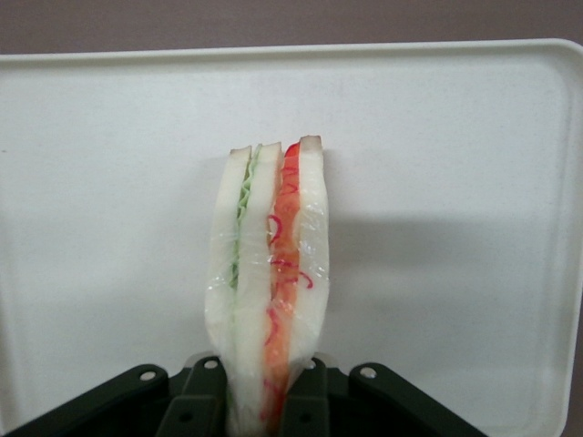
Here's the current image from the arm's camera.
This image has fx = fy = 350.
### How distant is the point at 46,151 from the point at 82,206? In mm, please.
The point at 82,206 and the point at 46,151 sit about 39 millimeters from each other.

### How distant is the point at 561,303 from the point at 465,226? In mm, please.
The point at 465,226 and the point at 561,303 sit about 83 millimeters from each other.

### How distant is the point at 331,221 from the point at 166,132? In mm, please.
The point at 166,132 and the point at 331,221 sit about 115 millimeters from each other.

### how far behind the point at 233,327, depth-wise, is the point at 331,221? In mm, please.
How much farther the point at 331,221 is than the point at 233,327 from the camera: 104 millimeters.

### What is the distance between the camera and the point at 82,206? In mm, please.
The point at 82,206 has a depth from the camera of 222 millimeters.

